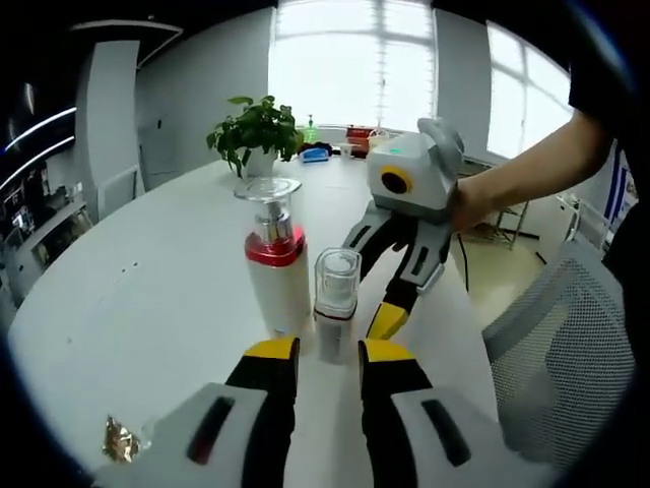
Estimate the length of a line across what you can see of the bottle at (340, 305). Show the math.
Real span ~ 3.0 cm
Opposite edges: (314, 304), (355, 306)
Span in the image = sqrt((355 - 314)**2 + (306 - 304)**2) = 41 px
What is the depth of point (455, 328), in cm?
22.2
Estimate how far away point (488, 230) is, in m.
2.063
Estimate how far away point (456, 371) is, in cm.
17.2
